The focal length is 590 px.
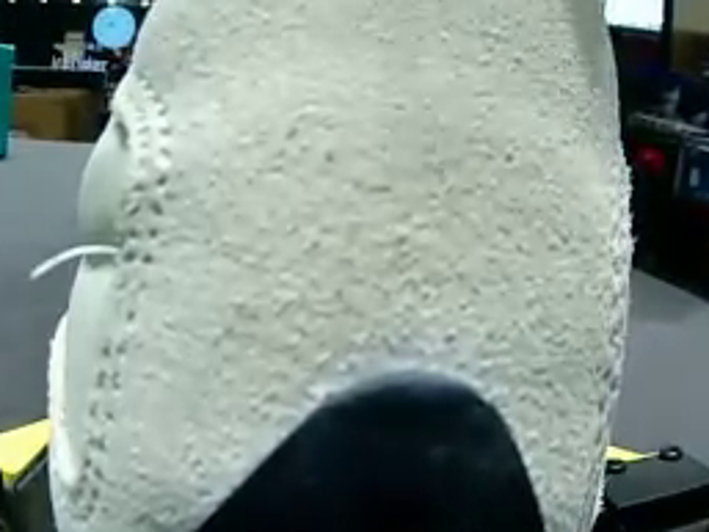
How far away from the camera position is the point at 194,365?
5.1 centimetres

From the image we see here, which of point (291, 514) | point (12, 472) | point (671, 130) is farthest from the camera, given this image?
point (671, 130)

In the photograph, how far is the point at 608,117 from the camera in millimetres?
62

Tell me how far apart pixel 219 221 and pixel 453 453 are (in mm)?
30

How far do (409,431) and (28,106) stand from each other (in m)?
3.32

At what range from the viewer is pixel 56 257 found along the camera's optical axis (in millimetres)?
292

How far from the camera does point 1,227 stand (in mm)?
338

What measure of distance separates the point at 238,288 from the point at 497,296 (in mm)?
24

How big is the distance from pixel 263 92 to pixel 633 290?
391 mm

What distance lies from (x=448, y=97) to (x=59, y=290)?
0.25 metres

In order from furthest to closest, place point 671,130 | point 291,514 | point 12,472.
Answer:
point 671,130 → point 12,472 → point 291,514

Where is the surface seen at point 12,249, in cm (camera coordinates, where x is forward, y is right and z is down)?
(29.8, -19.8, -0.7)

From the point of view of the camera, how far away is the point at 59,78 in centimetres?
368.4

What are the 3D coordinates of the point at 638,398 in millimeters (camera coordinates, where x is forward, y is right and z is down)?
(215, 116, 56)

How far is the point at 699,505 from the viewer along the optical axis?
71 millimetres

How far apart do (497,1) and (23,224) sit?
38.0 cm

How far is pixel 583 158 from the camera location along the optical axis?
2.31 inches

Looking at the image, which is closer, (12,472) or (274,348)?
(274,348)

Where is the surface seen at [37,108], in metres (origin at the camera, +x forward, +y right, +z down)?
(2.756, -1.718, -0.834)

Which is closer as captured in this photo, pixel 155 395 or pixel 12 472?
pixel 155 395

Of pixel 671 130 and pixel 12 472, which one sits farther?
pixel 671 130

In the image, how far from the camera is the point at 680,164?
3.70 m

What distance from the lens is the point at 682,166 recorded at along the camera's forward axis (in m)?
3.68
